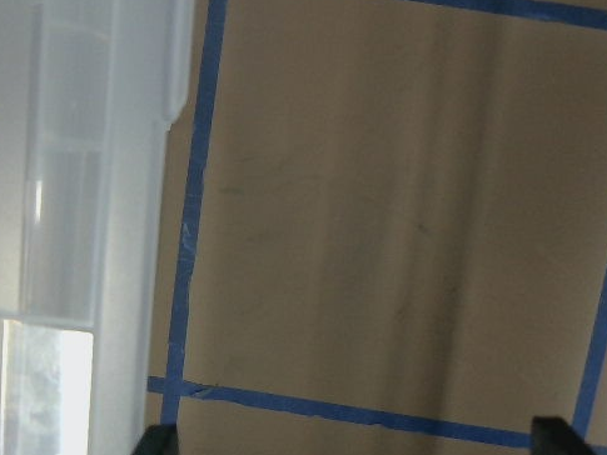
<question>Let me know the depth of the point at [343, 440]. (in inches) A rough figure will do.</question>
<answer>Roughly 14 inches from the viewpoint.</answer>
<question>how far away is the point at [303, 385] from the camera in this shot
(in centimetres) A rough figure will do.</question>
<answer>Depth: 34 centimetres.</answer>
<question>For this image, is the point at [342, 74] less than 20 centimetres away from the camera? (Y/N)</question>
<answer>N</answer>
